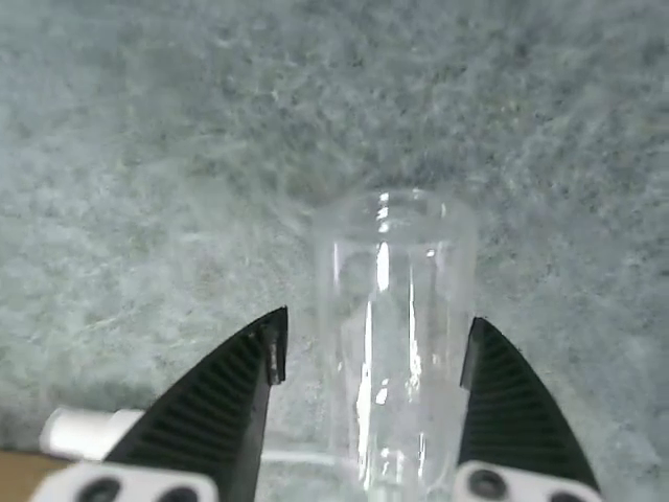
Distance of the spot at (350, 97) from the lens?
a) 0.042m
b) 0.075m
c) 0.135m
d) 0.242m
c

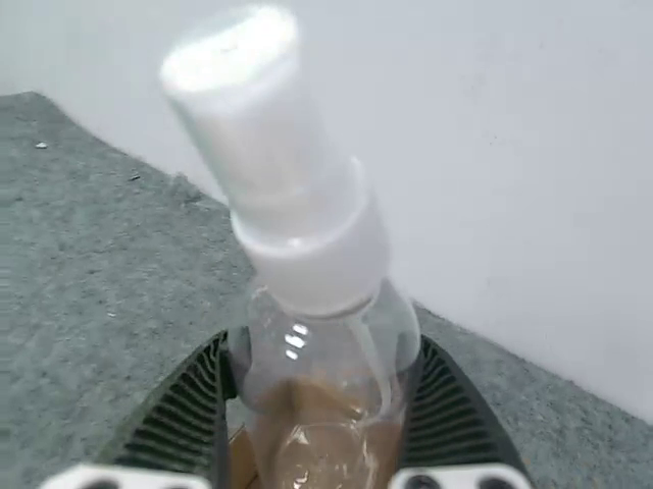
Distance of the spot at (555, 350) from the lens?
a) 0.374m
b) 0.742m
a

